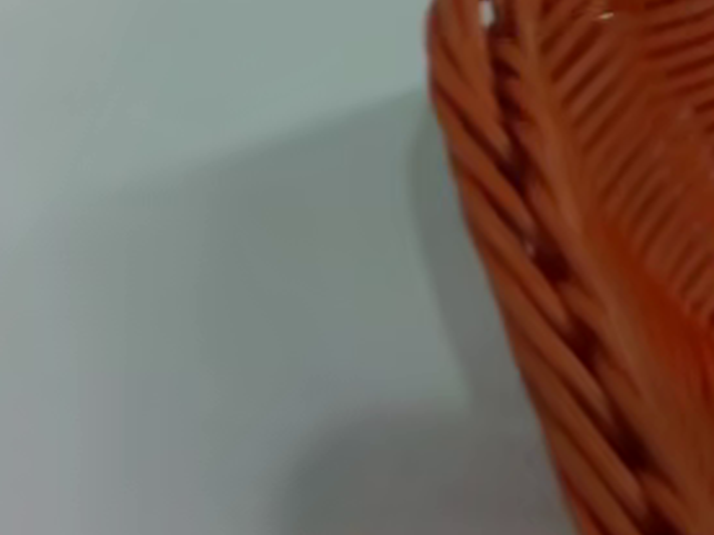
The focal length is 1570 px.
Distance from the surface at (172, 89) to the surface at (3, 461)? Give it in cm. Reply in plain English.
The estimated distance from the surface at (172, 89) to the surface at (3, 461) is 11.2 centimetres.
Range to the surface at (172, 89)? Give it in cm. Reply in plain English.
The z-distance from the camera to the surface at (172, 89) is 43.3 centimetres.
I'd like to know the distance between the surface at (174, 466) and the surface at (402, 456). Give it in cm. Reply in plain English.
The distance separating the surface at (174, 466) and the surface at (402, 456) is roughly 5.4 centimetres.
